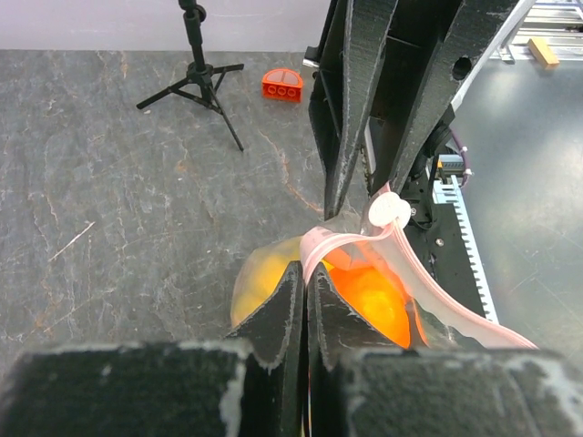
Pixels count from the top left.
I need to know which is nearer the camera, the spot at pixel (218, 51) or the spot at pixel (411, 278).
a) the spot at pixel (218, 51)
b) the spot at pixel (411, 278)
Answer:
b)
What's the distance to the spot at pixel (222, 288) from the camera position?
a) 48 cm
b) 15 cm
c) 27 cm
d) 9 cm
Answer:
a)
What's the depth to the spot at pixel (65, 232)?
a) 51 cm
b) 36 cm
c) 25 cm
d) 18 cm
Answer:
a)
Tell me the distance from the viewpoint to the spot at pixel (545, 39).
a) 76 cm
b) 37 cm
c) 156 cm
Answer:
a)
From this vantage point, how far off is the spot at pixel (379, 242)?
a) 144 cm
b) 69 cm
c) 33 cm
d) 15 cm
Answer:
d)
I want to know how far the spot at pixel (217, 30) is from the camera.
a) 117 cm
b) 192 cm
c) 71 cm
Answer:
c)
